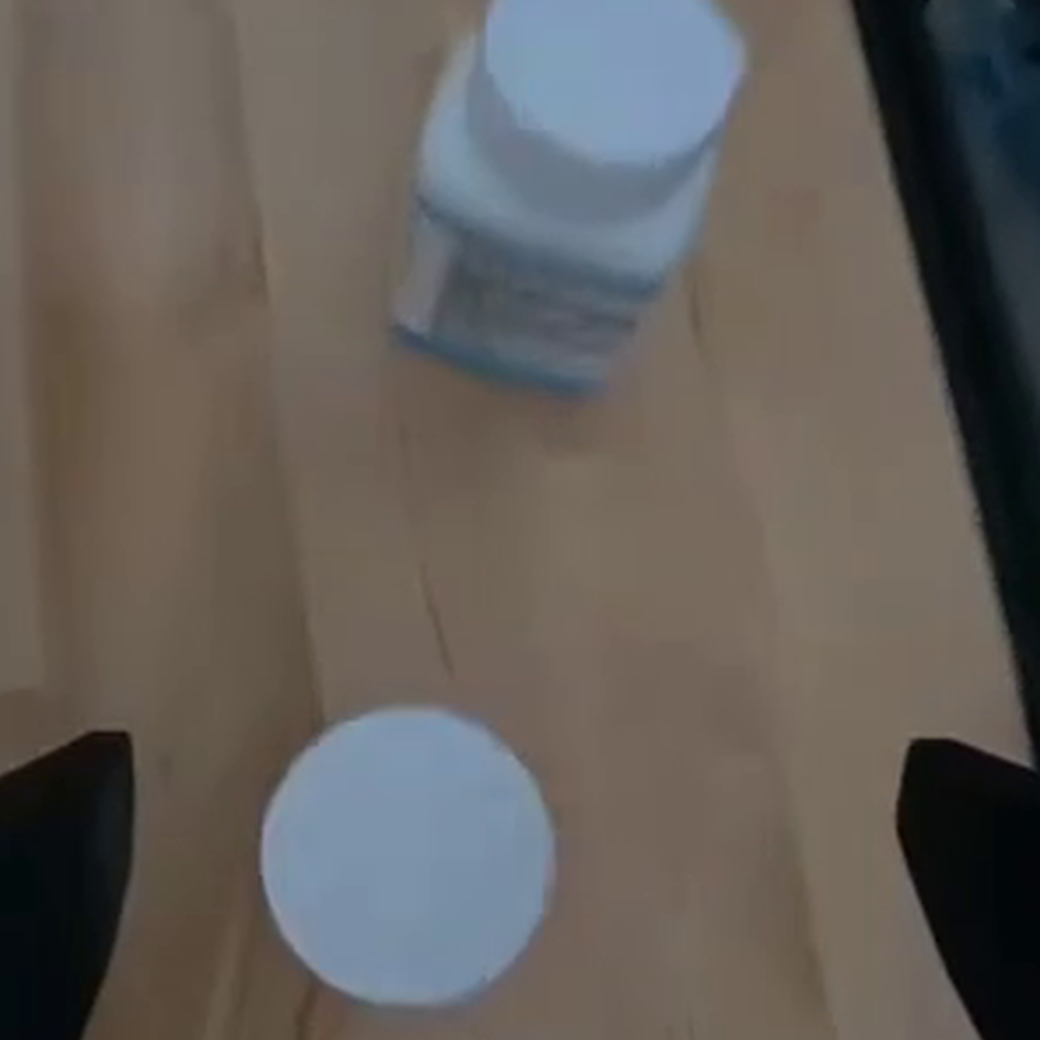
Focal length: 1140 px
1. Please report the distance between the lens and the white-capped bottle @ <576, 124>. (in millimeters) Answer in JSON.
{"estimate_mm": 164}
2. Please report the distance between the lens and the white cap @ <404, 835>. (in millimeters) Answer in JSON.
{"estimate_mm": 144}
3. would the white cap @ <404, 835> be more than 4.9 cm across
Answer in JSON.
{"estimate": false}
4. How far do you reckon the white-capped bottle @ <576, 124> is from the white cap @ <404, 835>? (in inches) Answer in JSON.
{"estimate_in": 4.1}
